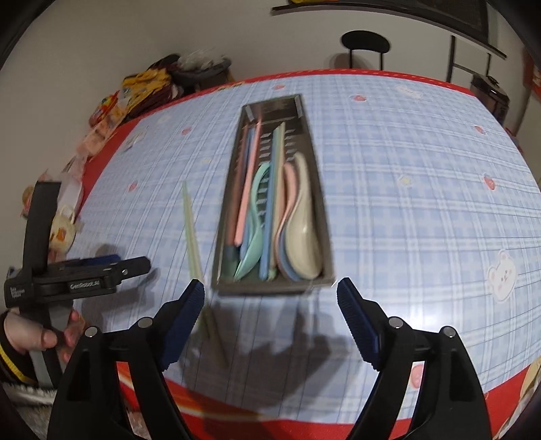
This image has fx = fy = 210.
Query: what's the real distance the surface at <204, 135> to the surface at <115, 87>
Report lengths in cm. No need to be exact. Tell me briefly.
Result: From the surface at <204, 135> to the surface at <115, 87> it is 89 centimetres.
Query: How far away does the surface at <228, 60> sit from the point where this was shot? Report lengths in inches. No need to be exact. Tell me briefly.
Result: Looking through the camera, the surface at <228, 60> is about 34 inches away.
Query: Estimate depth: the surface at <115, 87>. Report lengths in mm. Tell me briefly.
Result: Looking through the camera, the surface at <115, 87> is about 655 millimetres away.
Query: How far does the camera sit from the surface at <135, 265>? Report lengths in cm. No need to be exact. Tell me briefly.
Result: The z-distance from the camera to the surface at <135, 265> is 17 centimetres.
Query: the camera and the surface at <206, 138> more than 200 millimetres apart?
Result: Yes.
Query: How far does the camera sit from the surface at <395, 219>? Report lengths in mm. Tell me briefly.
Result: The range from the camera to the surface at <395, 219> is 187 millimetres.
